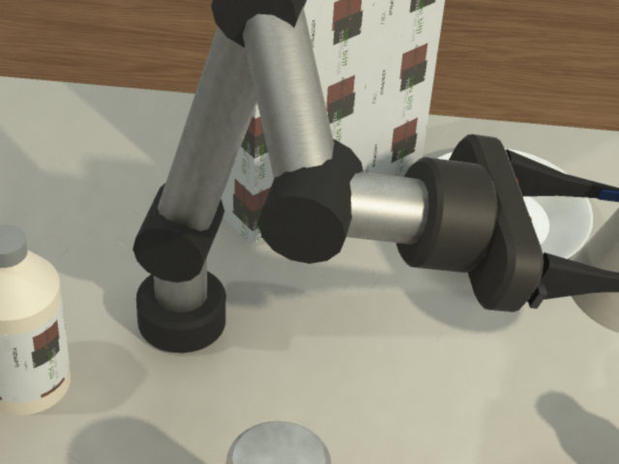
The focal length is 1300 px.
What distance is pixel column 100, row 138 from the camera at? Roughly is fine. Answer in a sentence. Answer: It's 122 cm away.
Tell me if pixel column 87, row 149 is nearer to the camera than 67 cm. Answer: Nope
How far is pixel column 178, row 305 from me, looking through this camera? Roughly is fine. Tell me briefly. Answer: About 101 cm.
